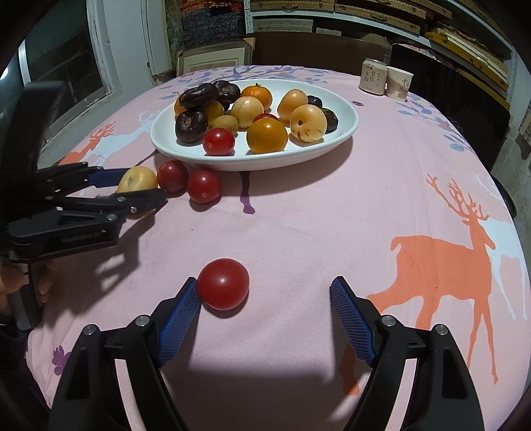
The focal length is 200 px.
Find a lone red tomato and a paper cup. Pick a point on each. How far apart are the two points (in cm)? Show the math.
Lone red tomato: pixel (223, 283), depth ≈ 10.3 cm
Paper cup: pixel (399, 83), depth ≈ 32.0 cm
Difference across the image ≈ 50.3 cm
Depth difference = 32.0 − 10.3 = 21.7 cm
Distance = √(difference across the image² + depth difference²) = √(50.3² + 21.7²) = 54.8 cm
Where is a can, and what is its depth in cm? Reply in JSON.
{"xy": [373, 75], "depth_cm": 33.1}
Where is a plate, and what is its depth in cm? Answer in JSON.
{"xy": [344, 133], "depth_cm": 17.8}
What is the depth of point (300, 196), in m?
0.170
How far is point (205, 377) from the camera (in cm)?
9.0
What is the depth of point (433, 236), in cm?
13.8
